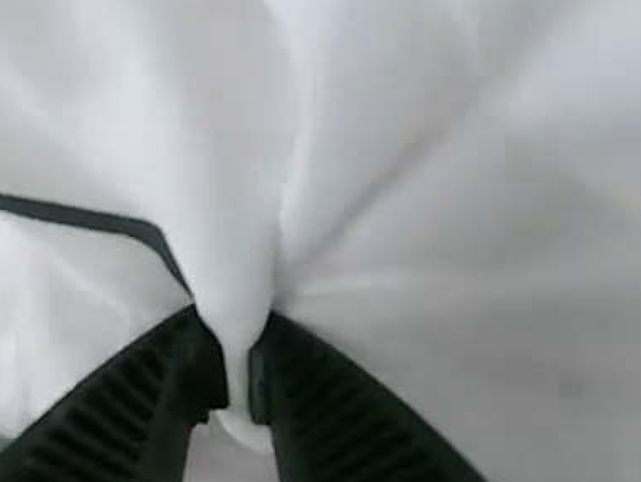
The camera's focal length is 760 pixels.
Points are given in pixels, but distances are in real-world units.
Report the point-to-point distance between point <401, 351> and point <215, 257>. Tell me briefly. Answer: Looks like 3.9 centimetres.
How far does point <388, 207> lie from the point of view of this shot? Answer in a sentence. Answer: Its depth is about 11.9 centimetres.
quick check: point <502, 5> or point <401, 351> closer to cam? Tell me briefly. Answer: Should be point <502, 5>.
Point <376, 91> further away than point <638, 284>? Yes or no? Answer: no
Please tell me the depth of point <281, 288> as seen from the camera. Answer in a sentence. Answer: I'd estimate 13.0 centimetres.
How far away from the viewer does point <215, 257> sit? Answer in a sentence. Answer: The camera is 12.1 centimetres from point <215, 257>.
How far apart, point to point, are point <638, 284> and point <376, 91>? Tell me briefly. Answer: Straight line: 5.6 centimetres.
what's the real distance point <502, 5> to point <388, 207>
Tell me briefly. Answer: Roughly 3.4 centimetres in a straight line.
